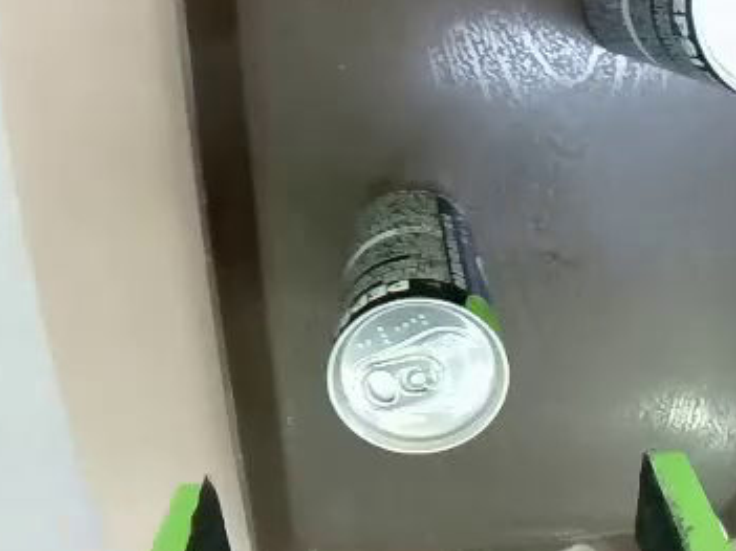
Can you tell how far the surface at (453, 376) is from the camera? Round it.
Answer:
Approx. 0.22 metres
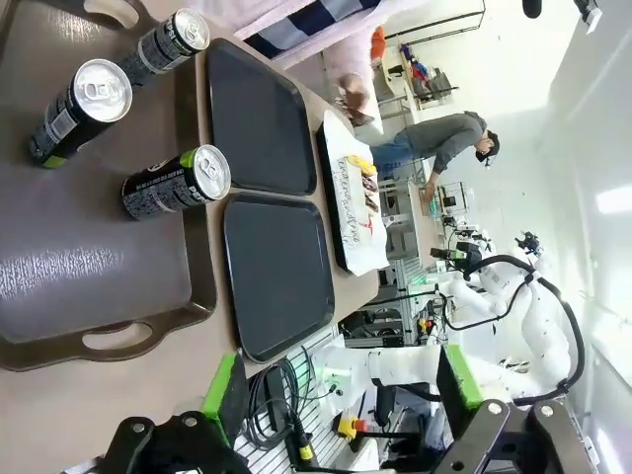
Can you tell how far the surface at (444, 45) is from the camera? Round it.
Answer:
Approx. 3.36 metres
